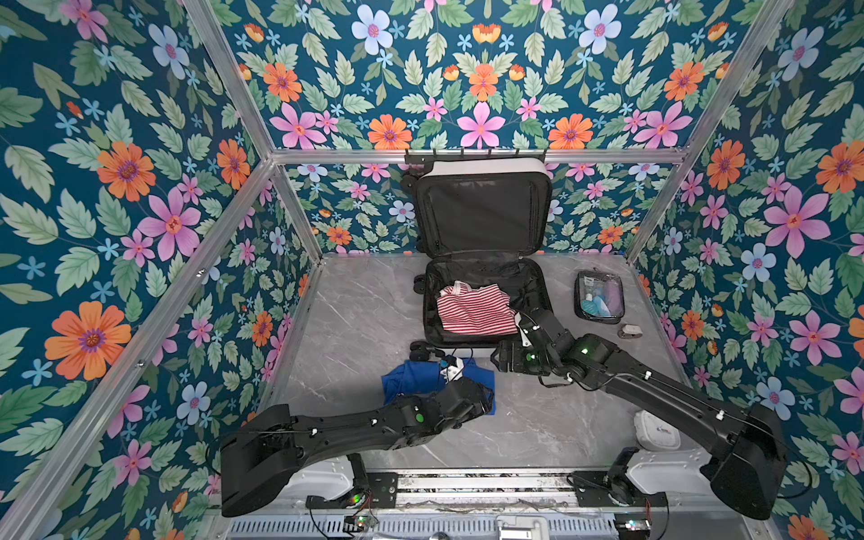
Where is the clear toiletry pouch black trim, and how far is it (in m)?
(599, 295), 1.095 m
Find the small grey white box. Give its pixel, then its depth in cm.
(628, 331), 97.6 cm
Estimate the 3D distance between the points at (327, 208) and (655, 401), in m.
1.05
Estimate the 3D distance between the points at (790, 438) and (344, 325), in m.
1.12
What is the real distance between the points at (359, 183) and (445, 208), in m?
0.30
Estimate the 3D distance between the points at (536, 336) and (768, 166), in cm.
65.2
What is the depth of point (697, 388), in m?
0.94
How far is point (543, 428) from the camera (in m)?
0.84
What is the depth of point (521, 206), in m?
0.91
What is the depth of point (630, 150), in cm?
94.6
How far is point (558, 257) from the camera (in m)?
1.22
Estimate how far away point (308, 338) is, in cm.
100.7
